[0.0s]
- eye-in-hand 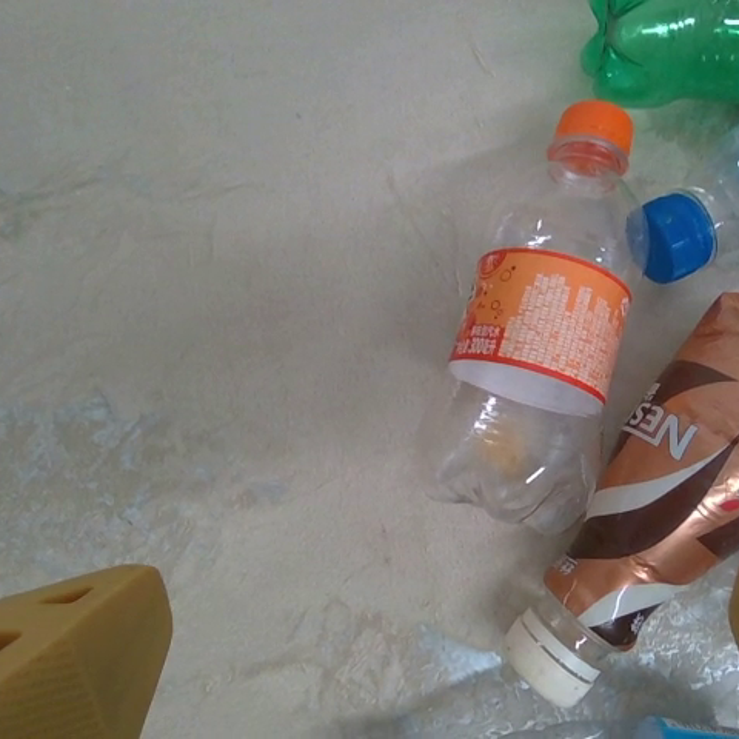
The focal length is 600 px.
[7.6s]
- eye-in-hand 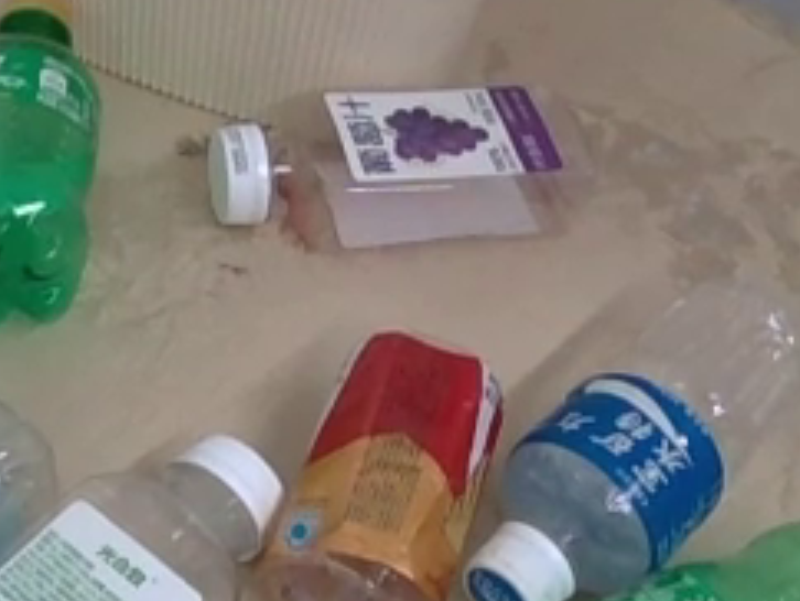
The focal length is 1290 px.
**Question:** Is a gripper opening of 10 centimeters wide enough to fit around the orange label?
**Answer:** yes

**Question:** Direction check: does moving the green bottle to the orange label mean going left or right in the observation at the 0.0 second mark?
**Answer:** left

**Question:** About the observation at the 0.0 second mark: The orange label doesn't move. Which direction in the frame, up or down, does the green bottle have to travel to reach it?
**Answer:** down

